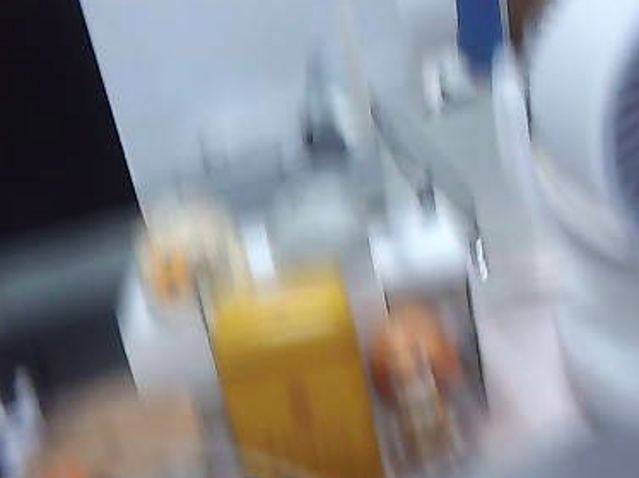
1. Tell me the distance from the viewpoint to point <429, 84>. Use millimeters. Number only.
887
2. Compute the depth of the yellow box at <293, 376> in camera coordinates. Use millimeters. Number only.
463
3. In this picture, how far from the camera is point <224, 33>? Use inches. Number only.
29.3
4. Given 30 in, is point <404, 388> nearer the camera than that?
Yes
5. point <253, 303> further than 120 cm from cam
No
